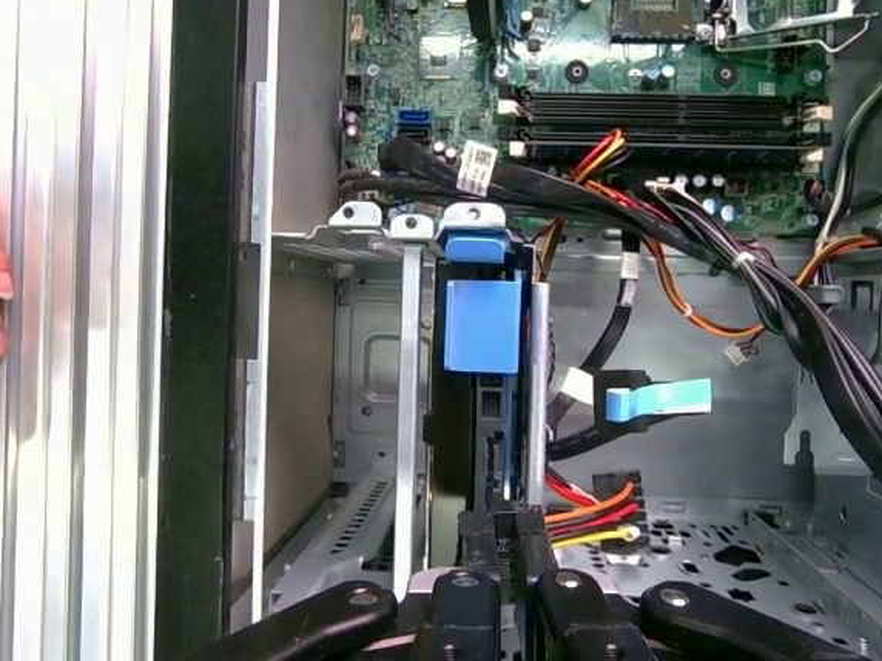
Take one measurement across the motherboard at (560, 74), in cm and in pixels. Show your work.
Actual size ≈ 24.3 cm
Edge pixels: (346, 72), (827, 78)
Size in pixels = √((827 - 346)² + (78 - 72)²) = 481 px
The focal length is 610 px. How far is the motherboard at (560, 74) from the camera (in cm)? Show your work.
Depth = focal length × actual size / size in pixels = 610 × 24.3 / 481 = 30.8 cm
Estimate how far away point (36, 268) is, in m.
0.346
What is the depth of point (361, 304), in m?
0.330
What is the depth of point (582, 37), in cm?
31.1
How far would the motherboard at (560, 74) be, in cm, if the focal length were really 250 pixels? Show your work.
Depth = focal length × actual size / size in pixels = 250 × 24.3 / 481 = 12.6 cm
